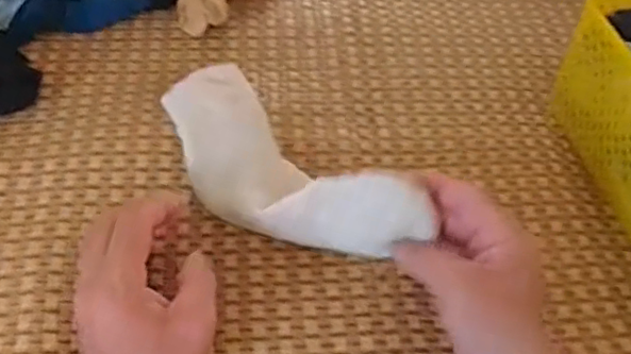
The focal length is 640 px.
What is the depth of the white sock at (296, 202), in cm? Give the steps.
Edge pixels: (183, 78), (429, 241)
Physical size ≈ 22.1 cm
Size in the image = sqrt((429 - 183)^2 + (241 - 78)^2) = 295 px
Depth = focal length * physical size / size in the image = 640 * 22.1 / 295 = 47.9 cm
